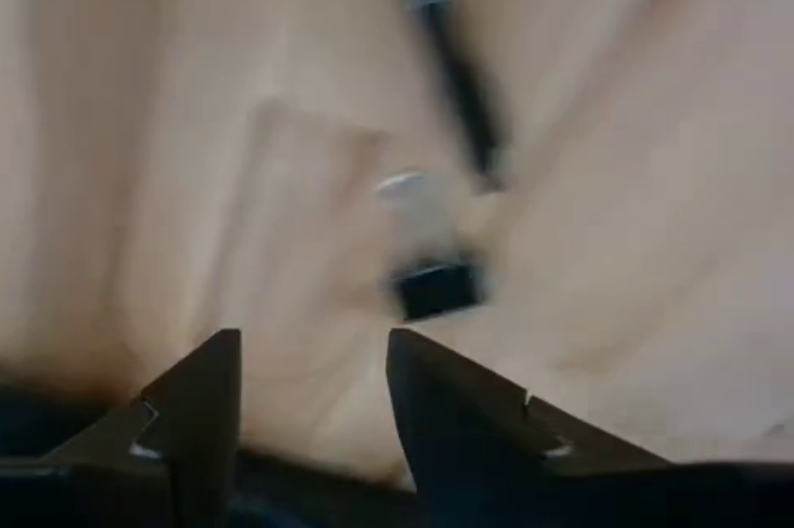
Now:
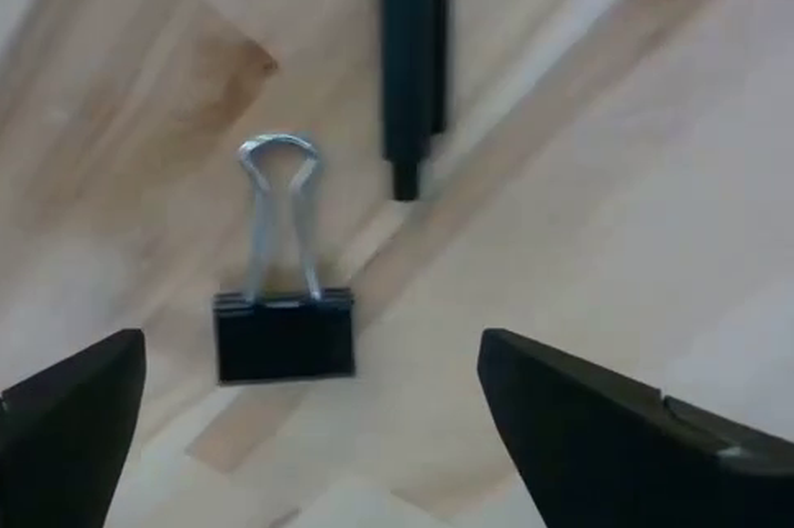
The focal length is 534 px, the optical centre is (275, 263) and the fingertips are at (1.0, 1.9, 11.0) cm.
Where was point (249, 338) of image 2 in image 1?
[416, 292]
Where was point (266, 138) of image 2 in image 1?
[392, 180]
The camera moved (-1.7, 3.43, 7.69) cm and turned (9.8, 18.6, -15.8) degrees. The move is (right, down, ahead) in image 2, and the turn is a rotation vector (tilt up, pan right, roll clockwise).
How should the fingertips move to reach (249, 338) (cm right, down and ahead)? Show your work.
Same point in image 1: (416, 292)
Lens distortion: small
With the camera's turn undone = (416, 292) rotated by (-9.8, -18.6, 15.8) degrees = (217, 397)
Shift in y = 397 - 338 = 59 px
Pixels from centre = 397 - 263 = 134 px
Depth = (focal length × move down - pixels from centre × move ahead) / shift = (534 × 3.43 - 134 × 7.69) / 59 = (1831.62 - 1030.46) / 59 = 801.16 / 59 = 13.6 cm
Right of the camera = (x - centre x) × depth / focal length = (249 - 275) × 13.6 / 534 = -0.7 cm
Down from the camera = (y - centre y) × depth / focal length = (338 - 263) × 13.6 / 534 = 1.9 cm
From the fingertips = (right, down, depth) - fingertips = (-0.7, 1.9, 13.6) - (1.0, 1.9, 11.0) = (-1.7, 0.0, 2.6) cm
Is that point where the fingertips would close? no
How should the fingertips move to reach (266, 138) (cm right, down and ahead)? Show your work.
Same point in image 1: (392, 180)
Lens distortion: small
With the camera's turn undone = (392, 180) rotated by (-9.8, -18.6, 15.8) degrees = (223, 283)
Shift in y = 283 - 138 = 145 px
Pixels from centre = 283 - 263 = 20 px
Depth = (focal length × move down - pixels from centre × move ahead) / shift = (534 × 3.43 - 20 × 7.69) / 145 = (1831.62 - 153.8) / 145 = 1677.82 / 145 = 11.6 cm
Right of the camera = (x - centre x) × depth / focal length = (266 - 275) × 11.6 / 534 = -0.2 cm
Down from the camera = (y - centre y) × depth / focal length = (138 - 263) × 11.6 / 534 = -2.7 cm
From the fingertips = (right, down, depth) - fingertips = (-0.2, -2.7, 11.6) - (1.0, 1.9, 11.0) = (-1.2, -4.6, 0.6) cm
Is that point where the fingertips would close? no
